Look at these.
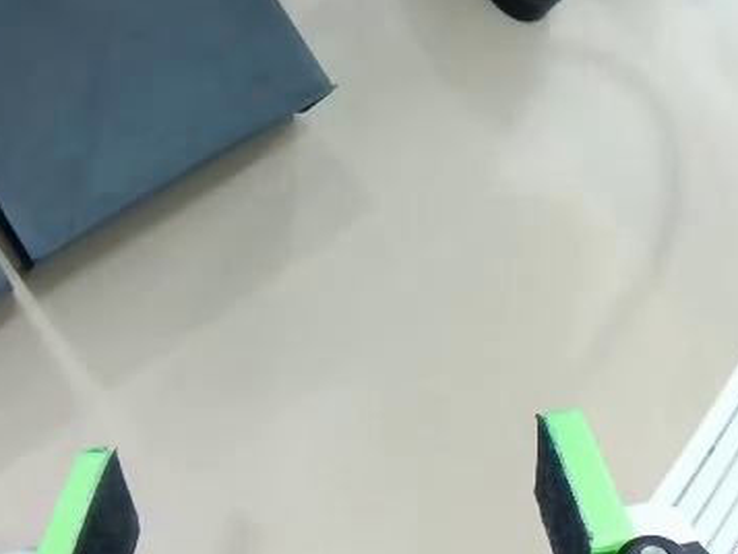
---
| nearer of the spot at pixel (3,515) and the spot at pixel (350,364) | the spot at pixel (3,515) |
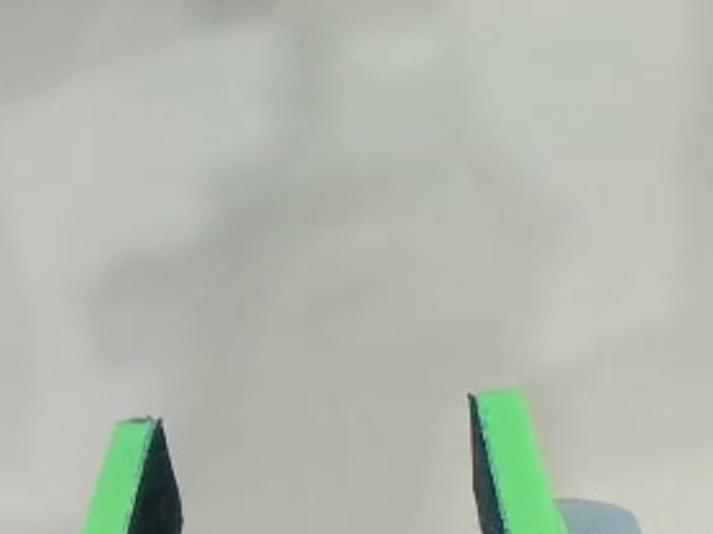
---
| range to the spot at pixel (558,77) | 30.4 cm |
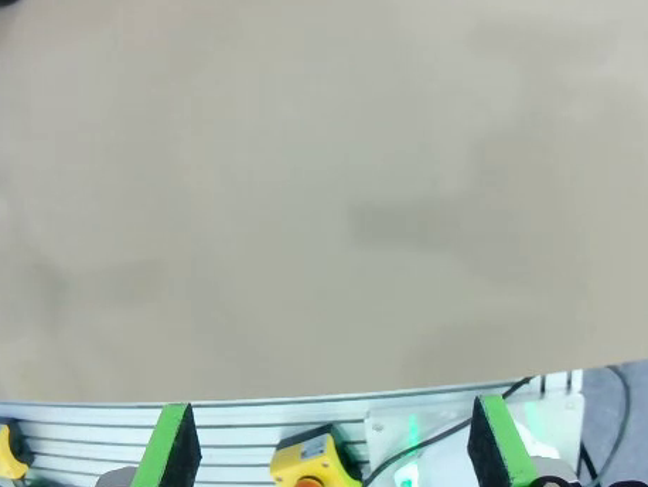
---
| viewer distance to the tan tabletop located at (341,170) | 32.6 cm |
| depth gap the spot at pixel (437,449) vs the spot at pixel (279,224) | 15.2 cm |
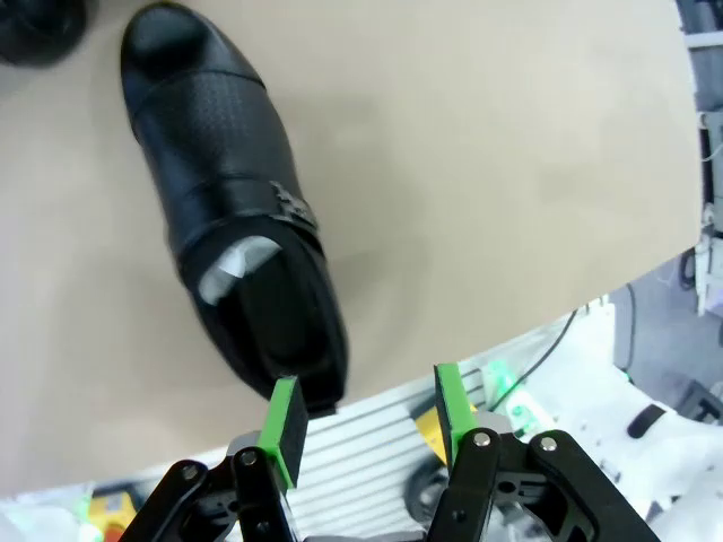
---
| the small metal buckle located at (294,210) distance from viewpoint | 19.8 cm |
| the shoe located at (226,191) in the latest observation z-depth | 18.3 cm |
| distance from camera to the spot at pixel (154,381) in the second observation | 31.6 cm |
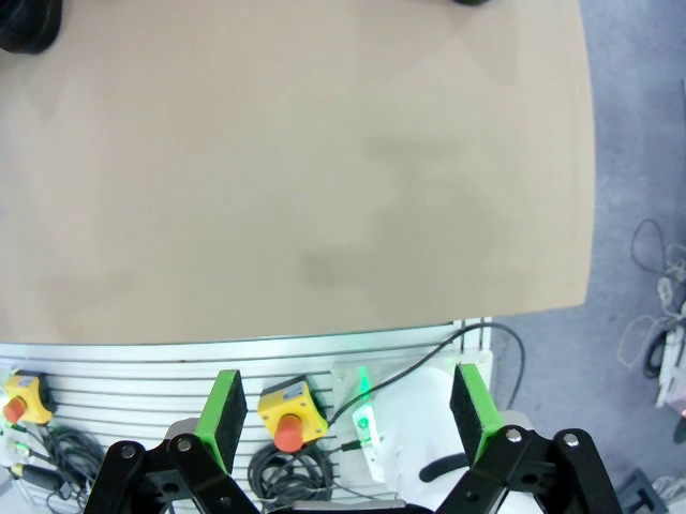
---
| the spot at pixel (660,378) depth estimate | 153.9 cm |
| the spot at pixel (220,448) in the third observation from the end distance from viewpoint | 58.5 cm |
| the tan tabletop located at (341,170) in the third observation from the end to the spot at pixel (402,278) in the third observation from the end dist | 8.3 cm |
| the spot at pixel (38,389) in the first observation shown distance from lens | 39.7 cm |
